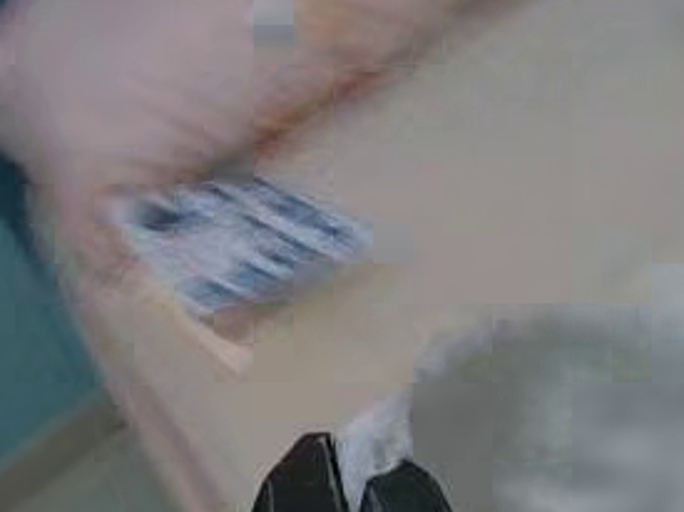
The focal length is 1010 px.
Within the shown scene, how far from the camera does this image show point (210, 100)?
2.788 ft

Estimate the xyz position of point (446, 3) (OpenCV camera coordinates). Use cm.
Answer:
(8.2, -20.3, 84.6)

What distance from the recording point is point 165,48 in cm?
86.4

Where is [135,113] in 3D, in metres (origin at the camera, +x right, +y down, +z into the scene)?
(-0.171, -0.117, 0.830)

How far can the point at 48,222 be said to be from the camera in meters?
0.874

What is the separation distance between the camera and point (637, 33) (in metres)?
0.830

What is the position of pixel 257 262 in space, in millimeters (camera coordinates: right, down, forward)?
(-62, 5, 726)

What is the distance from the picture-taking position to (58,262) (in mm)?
876

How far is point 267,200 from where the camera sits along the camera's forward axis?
79.1 cm

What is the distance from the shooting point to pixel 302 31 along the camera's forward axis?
0.838m

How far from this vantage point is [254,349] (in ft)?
2.265

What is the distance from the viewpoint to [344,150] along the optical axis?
0.835 m

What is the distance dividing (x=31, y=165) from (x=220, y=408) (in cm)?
35.4

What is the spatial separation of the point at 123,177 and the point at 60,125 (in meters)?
0.073
